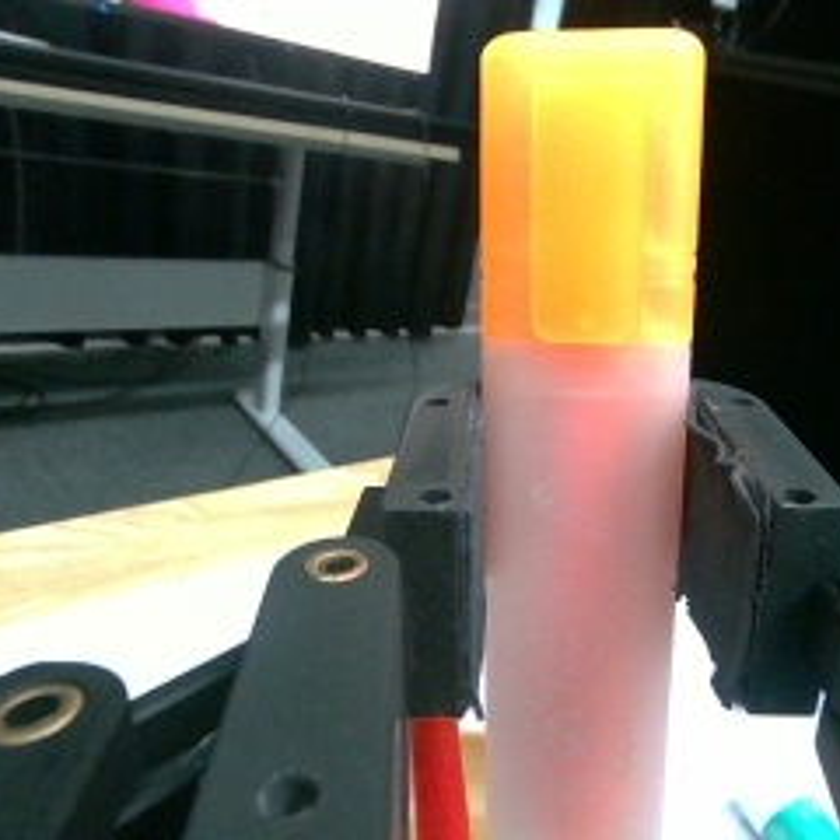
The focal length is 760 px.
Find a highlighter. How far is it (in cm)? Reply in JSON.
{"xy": [589, 92], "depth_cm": 7.3}
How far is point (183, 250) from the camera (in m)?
1.722
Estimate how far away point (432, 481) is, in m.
0.077
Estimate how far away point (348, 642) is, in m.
0.060
